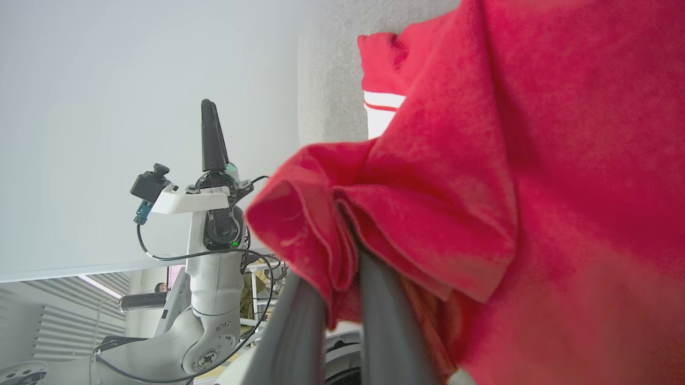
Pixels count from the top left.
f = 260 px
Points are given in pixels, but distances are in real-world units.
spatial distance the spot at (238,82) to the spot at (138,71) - 212 millimetres
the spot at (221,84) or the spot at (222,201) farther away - the spot at (221,84)
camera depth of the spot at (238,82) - 633 millimetres
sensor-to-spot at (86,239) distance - 609 millimetres
